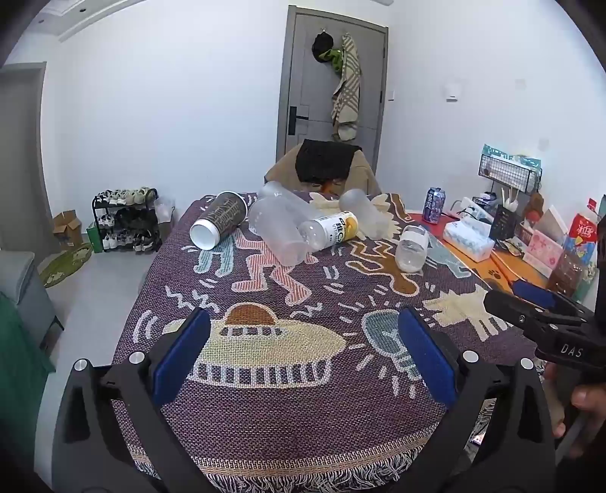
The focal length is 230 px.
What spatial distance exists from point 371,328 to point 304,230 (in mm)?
233

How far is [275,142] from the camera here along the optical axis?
1.74 m

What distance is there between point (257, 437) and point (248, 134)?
1868mm

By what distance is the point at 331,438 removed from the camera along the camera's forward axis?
16.4cm

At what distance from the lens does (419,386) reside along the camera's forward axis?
0.21 meters

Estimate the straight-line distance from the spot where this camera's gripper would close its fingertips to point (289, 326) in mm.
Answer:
182

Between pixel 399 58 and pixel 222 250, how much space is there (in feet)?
6.57

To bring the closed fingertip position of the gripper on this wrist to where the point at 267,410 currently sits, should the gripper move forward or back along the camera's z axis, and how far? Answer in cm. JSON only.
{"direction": "forward", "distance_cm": 5.9}

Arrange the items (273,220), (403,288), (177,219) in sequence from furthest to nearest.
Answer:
(177,219), (273,220), (403,288)

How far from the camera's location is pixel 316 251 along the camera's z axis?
0.47m

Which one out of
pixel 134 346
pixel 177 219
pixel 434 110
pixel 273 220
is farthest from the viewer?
pixel 177 219

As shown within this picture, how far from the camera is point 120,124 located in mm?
1308

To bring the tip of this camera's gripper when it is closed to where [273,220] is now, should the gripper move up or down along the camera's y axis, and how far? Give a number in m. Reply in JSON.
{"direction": "up", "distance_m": 0.077}

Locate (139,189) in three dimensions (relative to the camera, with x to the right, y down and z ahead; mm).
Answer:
(-1348, -448, 1547)

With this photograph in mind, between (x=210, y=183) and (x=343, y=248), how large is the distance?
1.63 metres

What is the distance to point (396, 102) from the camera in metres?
1.53

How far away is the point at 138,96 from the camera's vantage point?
1.25 meters

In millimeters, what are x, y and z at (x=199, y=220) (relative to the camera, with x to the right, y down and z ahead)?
(-203, -44, 422)

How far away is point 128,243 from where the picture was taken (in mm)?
1605

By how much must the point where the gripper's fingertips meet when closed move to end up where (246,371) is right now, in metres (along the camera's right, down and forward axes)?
(-0.064, 0.110, 0.099)

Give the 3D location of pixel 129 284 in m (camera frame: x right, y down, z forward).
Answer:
(-1.250, 0.300, 1.317)

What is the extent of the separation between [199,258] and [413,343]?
0.40m

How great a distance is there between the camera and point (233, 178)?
5.926 feet

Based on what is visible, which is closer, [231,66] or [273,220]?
[273,220]

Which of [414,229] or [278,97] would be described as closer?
[414,229]

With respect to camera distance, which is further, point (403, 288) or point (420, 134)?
point (420, 134)

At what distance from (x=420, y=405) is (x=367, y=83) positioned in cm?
212.2
